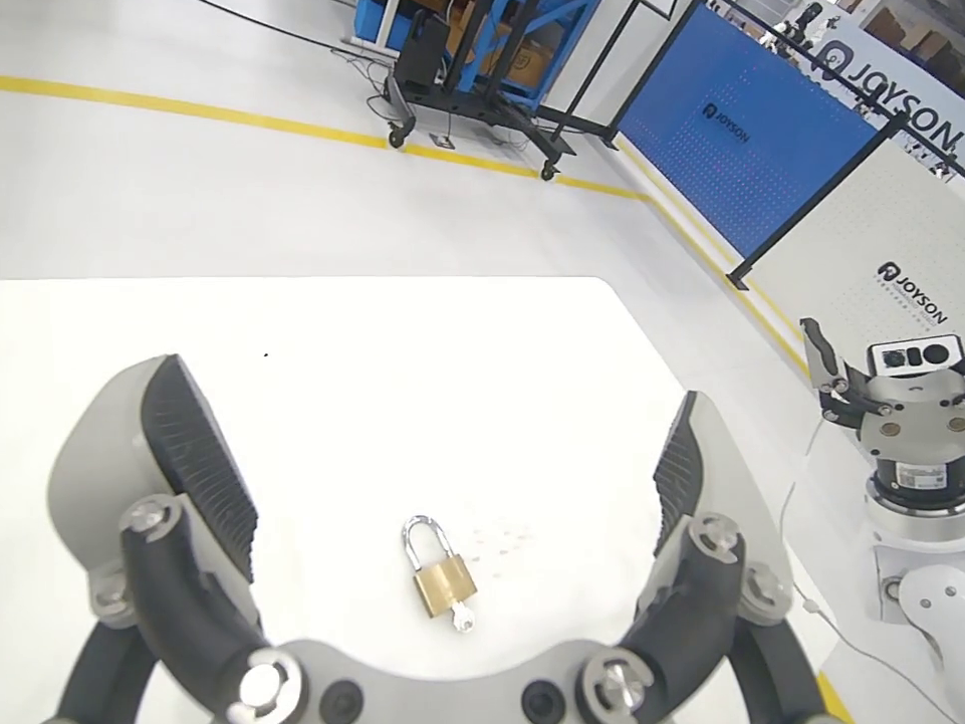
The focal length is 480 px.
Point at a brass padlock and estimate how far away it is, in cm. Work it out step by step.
Pixel: (443, 583)
Opposite edges: (416, 515), (465, 631)
Span in pixels = √((465 − 416)² + (631 − 515)²) = 126 px
Physical span ≈ 9.7 cm
Distance = focal length × physical span / span in pixels = 480 × 9.7 / 126 = 37.0 cm
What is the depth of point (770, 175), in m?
2.747
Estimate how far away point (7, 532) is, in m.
0.279
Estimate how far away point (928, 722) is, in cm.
144.9
